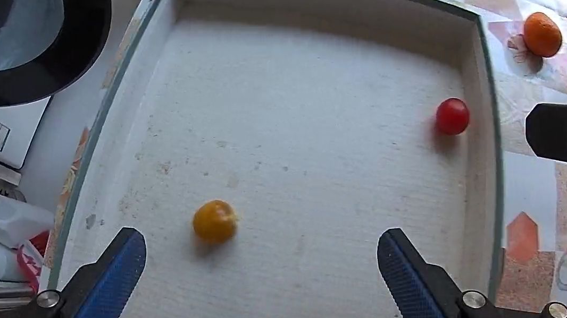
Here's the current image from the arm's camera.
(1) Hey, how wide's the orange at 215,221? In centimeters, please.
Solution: 2.1 cm
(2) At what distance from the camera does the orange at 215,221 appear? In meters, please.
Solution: 0.148 m
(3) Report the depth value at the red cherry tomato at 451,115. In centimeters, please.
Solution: 16.4 cm
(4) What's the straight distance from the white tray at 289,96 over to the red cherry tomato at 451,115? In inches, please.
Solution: 3.8 in
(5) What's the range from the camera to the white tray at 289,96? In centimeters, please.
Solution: 19.0 cm
